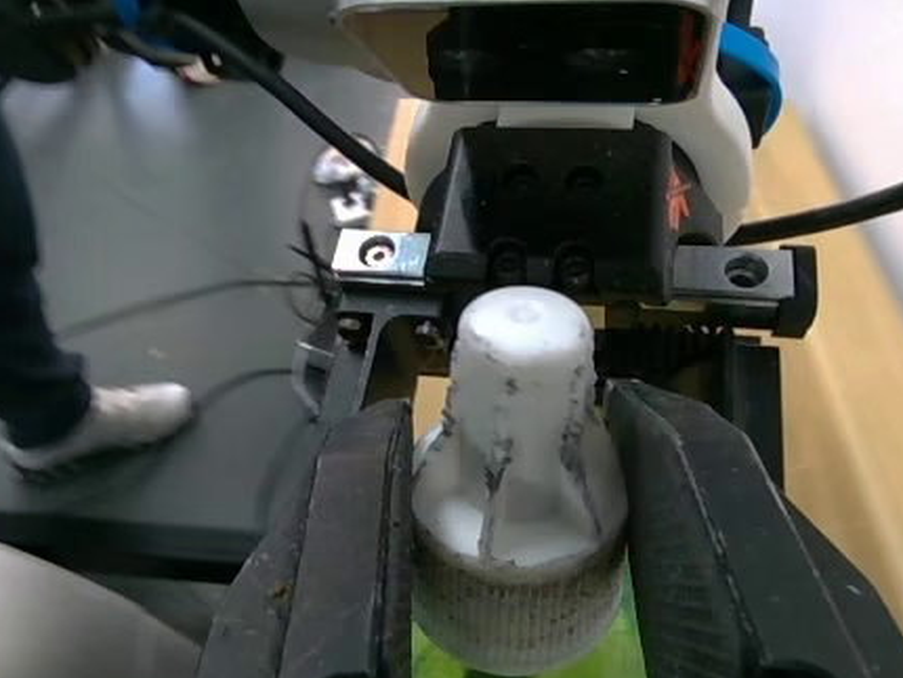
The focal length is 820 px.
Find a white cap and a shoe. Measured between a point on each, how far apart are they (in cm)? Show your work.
White cap: pixel (519, 485), depth: about 8.6 cm
Shoe: pixel (137, 416), depth: about 108.7 cm
Difference in the image plane: about 43.1 cm
Depth difference = 108.7 - 8.6 = 100.1 cm
Distance = sqrt(difference in the image plane^2 + depth difference^2) = sqrt(43.1^2 + 100.1^2) = 109.0 cm
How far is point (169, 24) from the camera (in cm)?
22.0
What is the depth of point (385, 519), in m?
0.073
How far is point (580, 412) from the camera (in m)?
0.087
